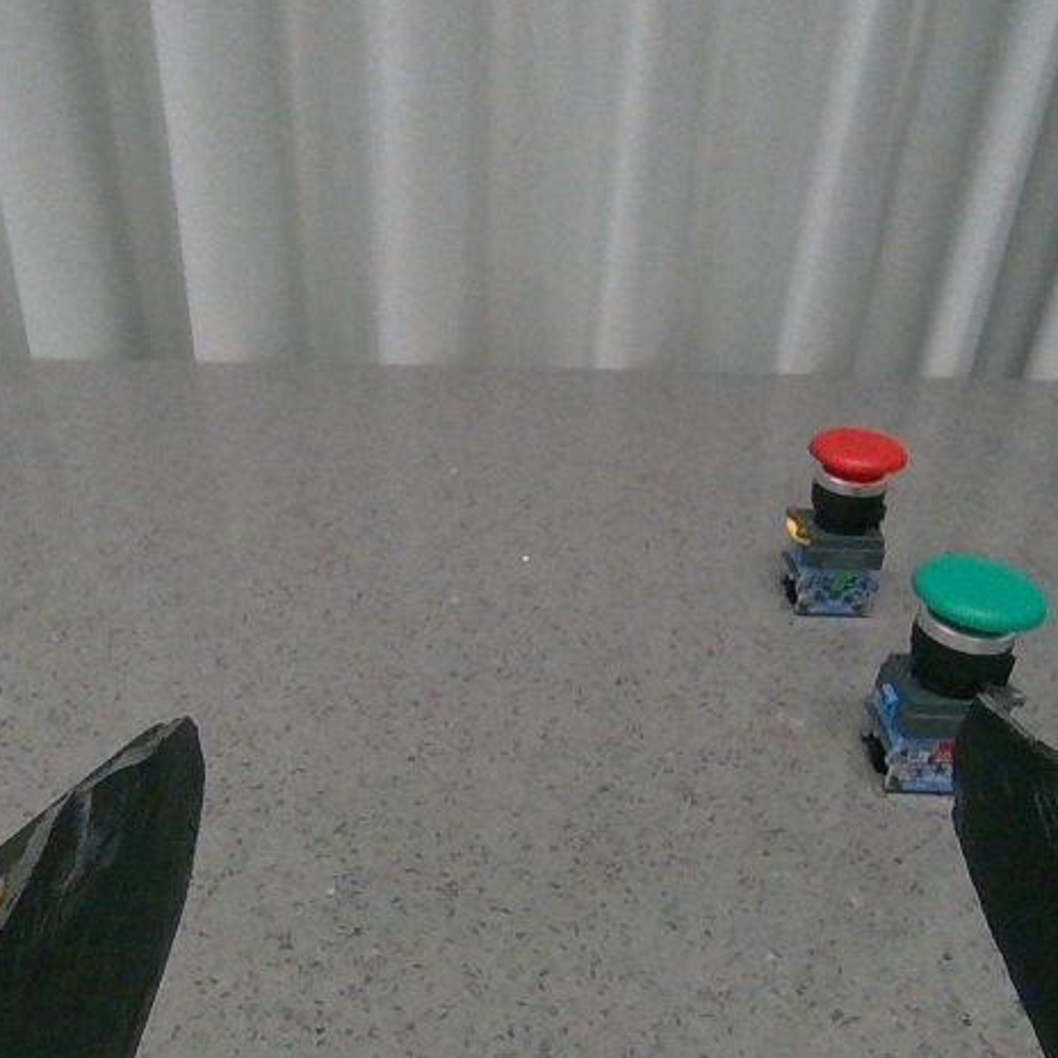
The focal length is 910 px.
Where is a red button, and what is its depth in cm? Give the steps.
Location: (851, 454)
Edges: (812, 454), (906, 454)
Span in pixels = 906 - 812 = 94 px
Actual span ≈ 3.7 cm
Distance from the camera = focal length * actual span / span in pixels = 910 * 3.7 / 94 = 35.8 cm
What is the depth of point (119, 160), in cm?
65.5
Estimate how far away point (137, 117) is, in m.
0.634
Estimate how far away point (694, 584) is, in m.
0.418
